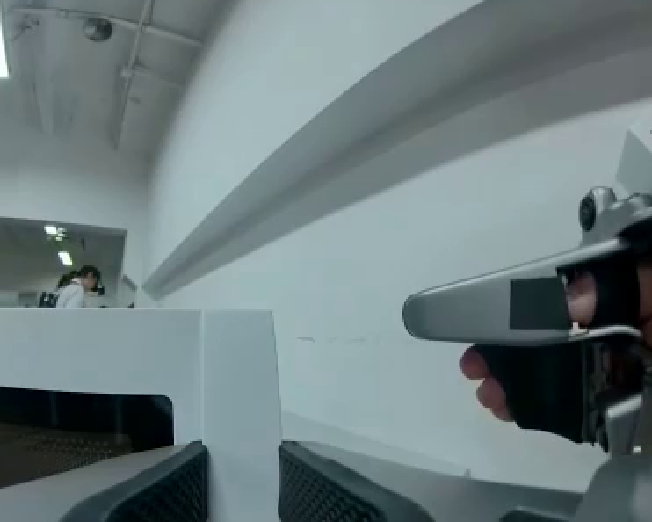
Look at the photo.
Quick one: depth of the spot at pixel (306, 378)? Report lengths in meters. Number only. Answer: 0.73
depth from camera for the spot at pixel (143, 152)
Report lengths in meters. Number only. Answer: 2.48
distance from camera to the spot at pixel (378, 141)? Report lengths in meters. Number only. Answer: 0.69
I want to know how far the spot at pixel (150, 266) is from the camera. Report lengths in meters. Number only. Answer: 1.89
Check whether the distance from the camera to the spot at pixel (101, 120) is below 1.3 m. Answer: No
